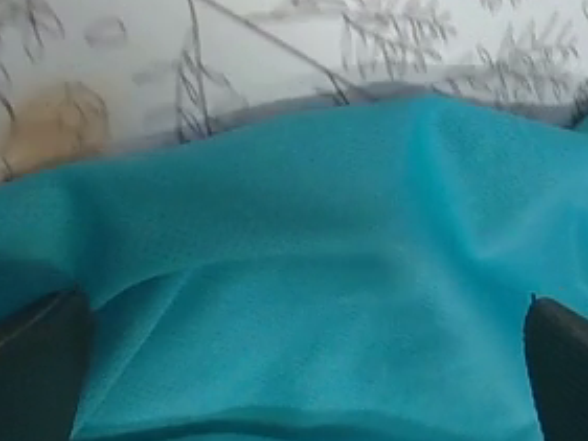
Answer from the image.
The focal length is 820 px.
Give me the depth of the spot at pixel (149,412).
[1] 176 mm [2] 85 mm
Answer: 1
What is the true 3D distance from the spot at pixel (530,93) to the spot at pixel (406,333)?
[1] 129 mm [2] 70 mm [3] 442 mm [4] 239 mm
Answer: 2
The spot at pixel (199,256) is how far from the camera?
[1] 29 mm [2] 160 mm [3] 91 mm [4] 52 mm
Answer: 2
Estimate how far from the lens the spot at pixel (149,262) is.
[1] 80 mm [2] 297 mm [3] 154 mm
Answer: 3
depth of the spot at pixel (406,333)
[1] 618 mm [2] 211 mm [3] 361 mm
Answer: 2
Would you say the spot at pixel (530,93) lies more than 90 mm from where the camera is?
[1] Yes [2] No
Answer: 1
Depth estimate for the spot at pixel (411,291), please.
[1] 204 mm [2] 418 mm [3] 292 mm
Answer: 1
